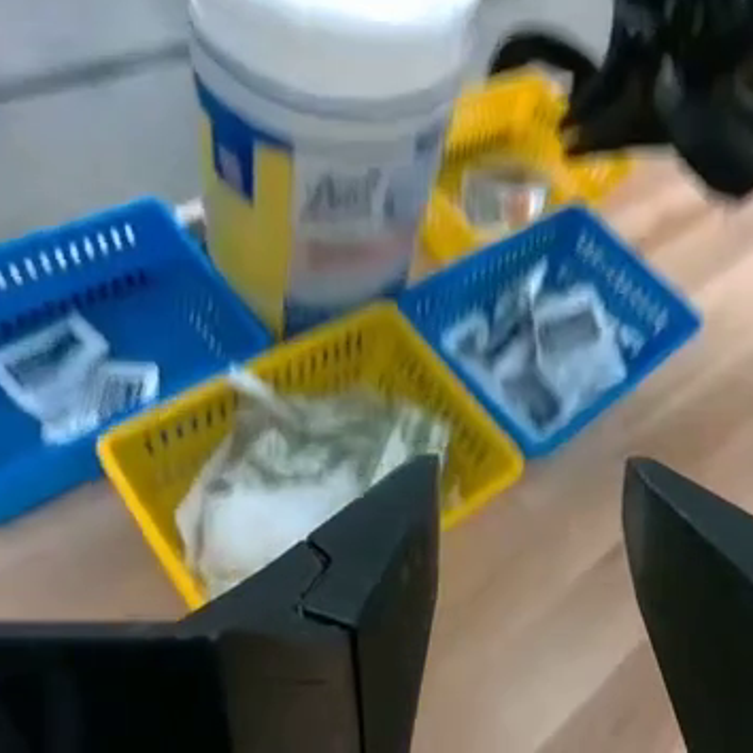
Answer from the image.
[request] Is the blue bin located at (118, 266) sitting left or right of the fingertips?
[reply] left
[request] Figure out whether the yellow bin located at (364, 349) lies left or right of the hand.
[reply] left
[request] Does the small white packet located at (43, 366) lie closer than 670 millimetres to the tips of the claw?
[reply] yes
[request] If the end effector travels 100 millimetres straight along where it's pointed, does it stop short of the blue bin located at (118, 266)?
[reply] yes
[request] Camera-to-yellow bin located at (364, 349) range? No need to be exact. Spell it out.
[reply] three hundred sixty-four millimetres
